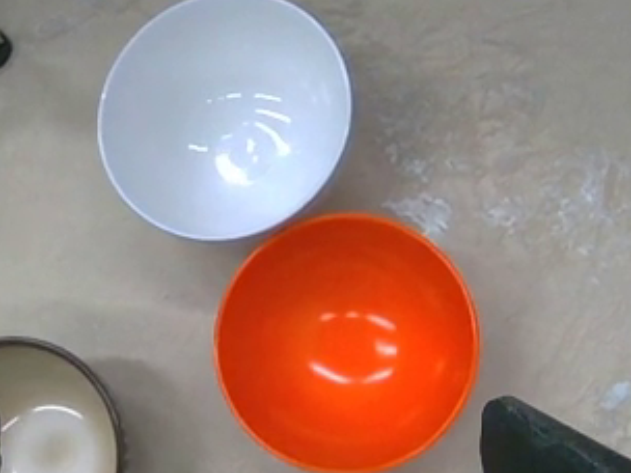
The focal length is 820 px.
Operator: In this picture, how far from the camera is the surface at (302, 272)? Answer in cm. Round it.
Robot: That's 38 centimetres.
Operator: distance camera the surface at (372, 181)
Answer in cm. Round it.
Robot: Somewhere near 42 centimetres.
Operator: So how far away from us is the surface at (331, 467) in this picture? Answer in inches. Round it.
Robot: Estimated at 13 inches.
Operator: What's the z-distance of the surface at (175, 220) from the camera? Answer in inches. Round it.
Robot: Roughly 15 inches from the viewpoint.
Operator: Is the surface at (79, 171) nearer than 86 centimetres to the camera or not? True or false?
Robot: true
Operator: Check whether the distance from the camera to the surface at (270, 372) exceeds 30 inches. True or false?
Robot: false
